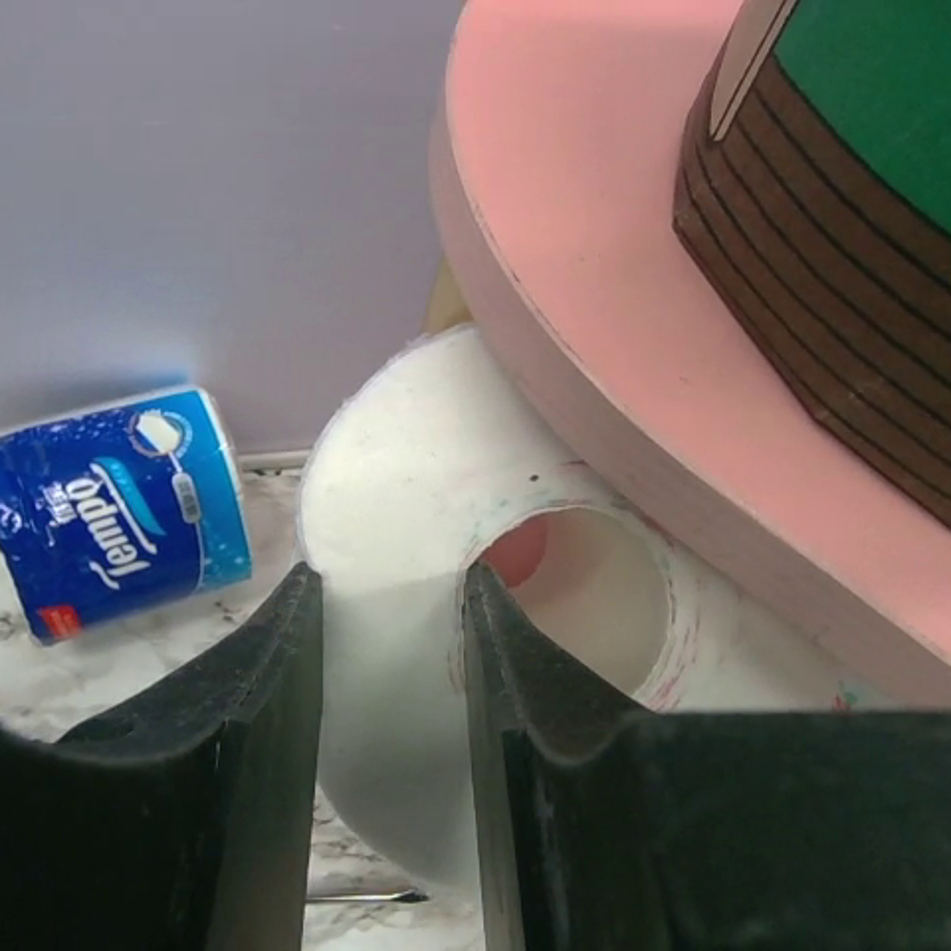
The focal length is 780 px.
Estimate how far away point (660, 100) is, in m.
0.143
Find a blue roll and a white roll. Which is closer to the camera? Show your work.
Blue roll: at (115, 516), depth ≈ 35.4 cm
White roll: at (436, 460), depth ≈ 14.4 cm
Compare the depths: 14.4 < 35.4
Answer: white roll
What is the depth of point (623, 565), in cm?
15.7
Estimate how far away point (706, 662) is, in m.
0.151
